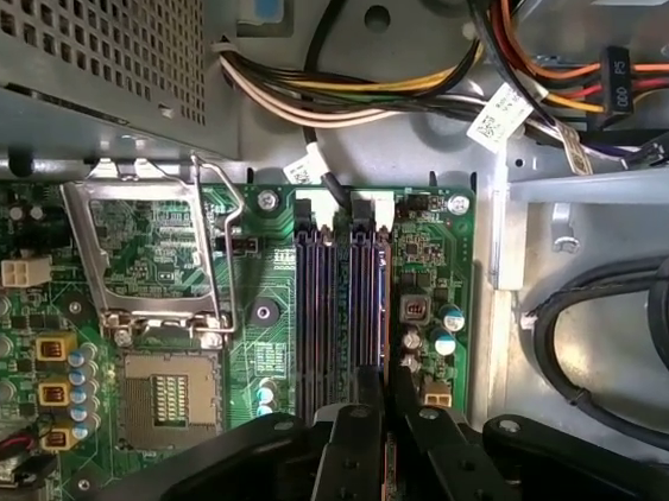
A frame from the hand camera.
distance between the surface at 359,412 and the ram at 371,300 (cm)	4.8
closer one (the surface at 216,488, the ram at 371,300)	surface at 216,488
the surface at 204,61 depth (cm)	14.6
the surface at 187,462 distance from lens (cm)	9.3
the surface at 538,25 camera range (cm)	13.1
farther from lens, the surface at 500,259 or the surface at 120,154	surface at 500,259
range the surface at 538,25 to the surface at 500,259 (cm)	8.5
